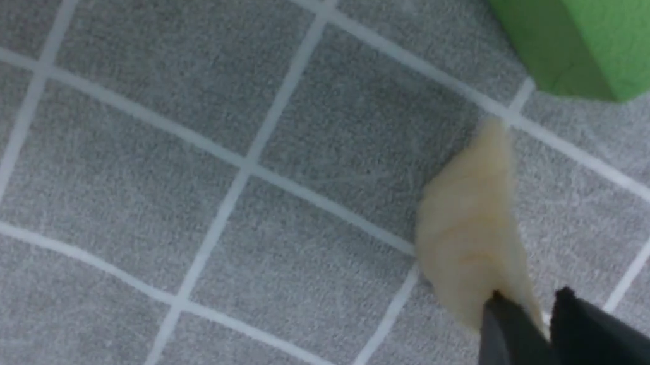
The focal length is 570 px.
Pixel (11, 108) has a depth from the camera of 4.9 in.
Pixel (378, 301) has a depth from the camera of 5.5 in.
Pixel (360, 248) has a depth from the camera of 5.4 in.
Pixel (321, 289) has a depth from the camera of 5.5 in.
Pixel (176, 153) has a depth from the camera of 5.1 in.
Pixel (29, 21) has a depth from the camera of 4.8 in.
